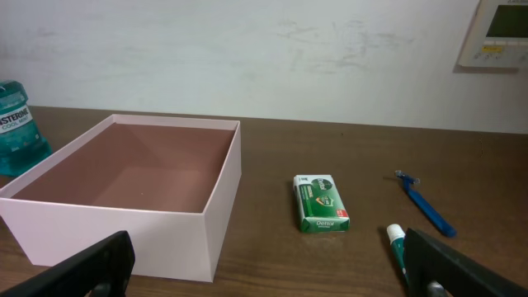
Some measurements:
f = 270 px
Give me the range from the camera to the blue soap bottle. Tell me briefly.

Its depth is about 41.5 cm.

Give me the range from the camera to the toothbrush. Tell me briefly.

Its depth is about 40.6 cm.

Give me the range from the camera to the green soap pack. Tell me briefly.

Its depth is about 31.5 cm.

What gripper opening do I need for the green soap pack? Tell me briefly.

Something like 5.5 cm.

